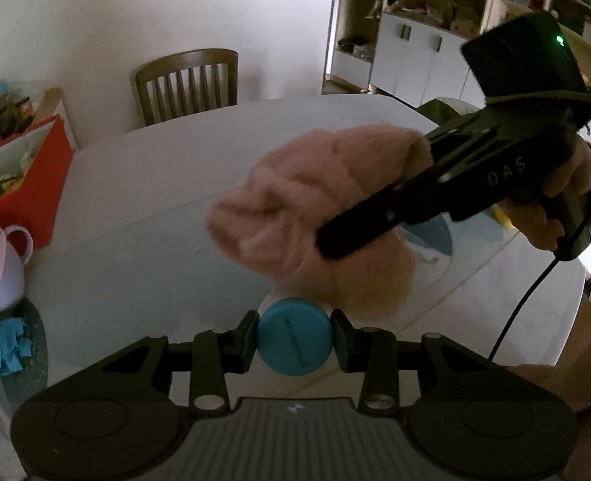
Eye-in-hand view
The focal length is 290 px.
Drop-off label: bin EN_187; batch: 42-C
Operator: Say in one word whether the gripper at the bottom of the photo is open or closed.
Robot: Closed
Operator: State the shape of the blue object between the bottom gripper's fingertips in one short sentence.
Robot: It looks round.
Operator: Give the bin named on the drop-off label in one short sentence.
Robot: The drop-off bin is EN_187.
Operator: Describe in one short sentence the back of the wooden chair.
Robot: The chair's back has a row of vertical slats.
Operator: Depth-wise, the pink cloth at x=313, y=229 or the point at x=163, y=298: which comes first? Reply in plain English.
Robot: Comparing how far the pink cloth at x=313, y=229 and the point at x=163, y=298 are from the camera, the nearer is the pink cloth at x=313, y=229.
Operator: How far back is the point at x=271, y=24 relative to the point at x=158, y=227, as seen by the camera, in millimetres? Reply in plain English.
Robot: The distance from the camera to the point at x=271, y=24 minus the distance to the point at x=158, y=227 comes out to 713 mm.
